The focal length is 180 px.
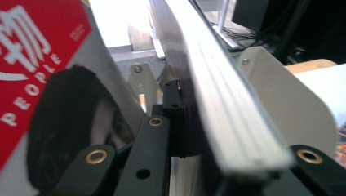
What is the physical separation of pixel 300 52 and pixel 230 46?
0.620m

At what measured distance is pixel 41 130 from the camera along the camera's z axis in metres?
0.094

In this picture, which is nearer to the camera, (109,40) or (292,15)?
(292,15)

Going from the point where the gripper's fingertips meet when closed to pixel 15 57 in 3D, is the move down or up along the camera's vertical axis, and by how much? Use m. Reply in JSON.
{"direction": "up", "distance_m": 0.022}

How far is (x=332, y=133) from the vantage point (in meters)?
0.148

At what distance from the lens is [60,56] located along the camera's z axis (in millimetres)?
119

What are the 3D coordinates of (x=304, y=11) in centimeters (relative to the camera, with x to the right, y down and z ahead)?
(94.4, -61.7, 126.1)

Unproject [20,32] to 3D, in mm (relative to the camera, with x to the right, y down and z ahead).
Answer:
(-81, -35, 94)

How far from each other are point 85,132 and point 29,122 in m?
0.042

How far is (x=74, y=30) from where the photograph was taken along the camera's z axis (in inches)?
5.37

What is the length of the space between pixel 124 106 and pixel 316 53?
1704 millimetres

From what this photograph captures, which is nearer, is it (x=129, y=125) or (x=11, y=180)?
(x=11, y=180)

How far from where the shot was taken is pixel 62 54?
12.1 centimetres

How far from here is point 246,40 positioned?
195.5 centimetres

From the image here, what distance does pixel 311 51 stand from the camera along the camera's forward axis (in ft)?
4.674

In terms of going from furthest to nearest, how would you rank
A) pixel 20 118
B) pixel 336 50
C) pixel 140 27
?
1. pixel 140 27
2. pixel 336 50
3. pixel 20 118

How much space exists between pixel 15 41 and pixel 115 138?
0.105 metres

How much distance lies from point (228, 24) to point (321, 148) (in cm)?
235.8

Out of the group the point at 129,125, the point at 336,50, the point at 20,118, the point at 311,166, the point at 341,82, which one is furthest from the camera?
the point at 336,50

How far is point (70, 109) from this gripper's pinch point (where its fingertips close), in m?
0.079

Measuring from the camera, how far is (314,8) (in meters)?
1.291

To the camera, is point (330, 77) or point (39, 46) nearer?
point (39, 46)

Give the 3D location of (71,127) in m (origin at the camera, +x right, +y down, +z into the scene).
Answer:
(-0.067, 0.020, 0.116)

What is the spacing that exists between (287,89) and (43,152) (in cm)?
21.6

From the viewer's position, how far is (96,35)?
169 millimetres

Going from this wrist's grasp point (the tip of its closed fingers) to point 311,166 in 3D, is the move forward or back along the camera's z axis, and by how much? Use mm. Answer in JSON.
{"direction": "back", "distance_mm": 54}

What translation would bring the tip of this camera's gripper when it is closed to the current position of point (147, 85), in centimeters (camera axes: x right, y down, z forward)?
(-4.3, -1.8, 12.4)
